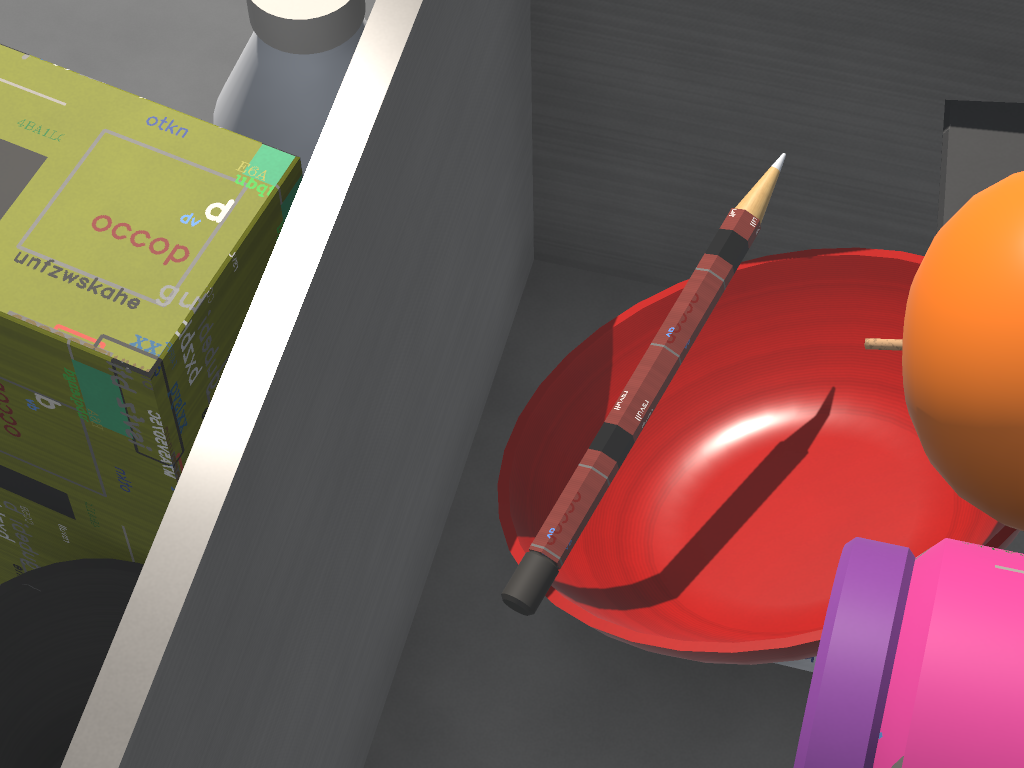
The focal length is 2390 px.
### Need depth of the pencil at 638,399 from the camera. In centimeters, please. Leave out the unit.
58.3

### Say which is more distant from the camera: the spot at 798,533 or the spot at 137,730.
spot at 798,533

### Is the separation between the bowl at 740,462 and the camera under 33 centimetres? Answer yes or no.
No

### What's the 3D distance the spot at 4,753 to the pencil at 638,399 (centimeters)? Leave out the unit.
20.7

